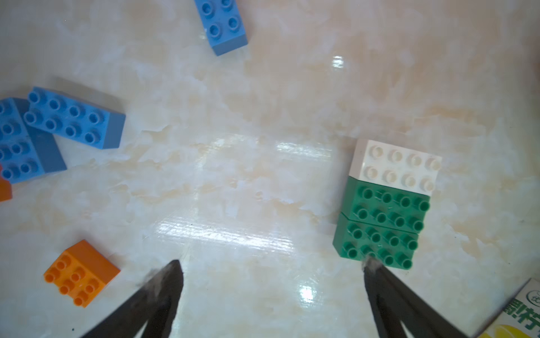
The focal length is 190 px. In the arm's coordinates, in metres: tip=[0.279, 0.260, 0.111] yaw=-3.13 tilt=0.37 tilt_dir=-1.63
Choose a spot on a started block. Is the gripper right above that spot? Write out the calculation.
Started block: at (386, 204)
Going straight down, the gripper lands at: (267, 209)
Offset right in the picture ~ 0.100 m
Offset up in the picture ~ 0.015 m
Picture right, in the arm's axes = (cos(yaw), sin(yaw)) = (cos(-3.13), sin(-3.13)) = (-1.000, -0.012)
Picture up, in the arm's axes = (-sin(yaw), cos(yaw)) = (0.012, -1.000)
Move = offset right * picture right + offset up * picture up = 0.100 * (-1.000, -0.012) + 0.015 * (0.012, -1.000) = (-0.100, -0.016) m
Goal = tip + move = (0.279, 0.260) + (-0.100, -0.016) = (0.179, 0.244) m
Length of the move = sqrt((-0.100)**2 + (-0.016)**2) = 0.101 m
Lined up (within 0.02 m)? 0.101 >= 0.02, so no
